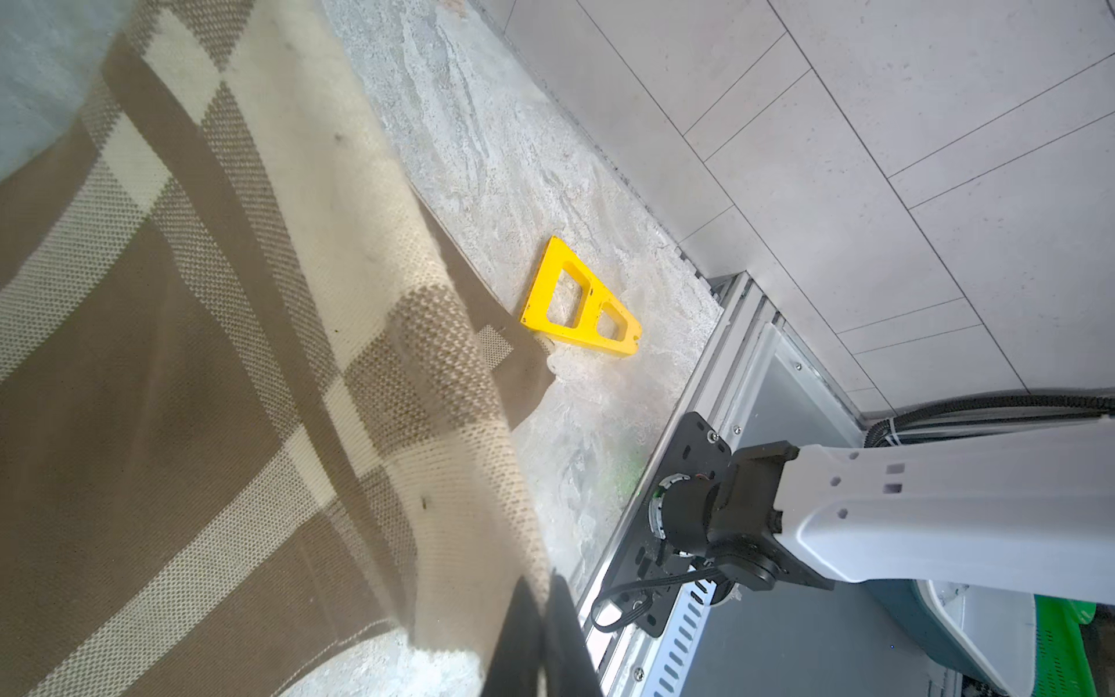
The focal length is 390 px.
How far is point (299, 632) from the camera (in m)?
0.237
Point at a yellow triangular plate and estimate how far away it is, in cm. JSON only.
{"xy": [579, 308], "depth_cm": 38.7}
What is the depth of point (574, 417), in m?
0.364
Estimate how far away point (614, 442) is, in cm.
38.1
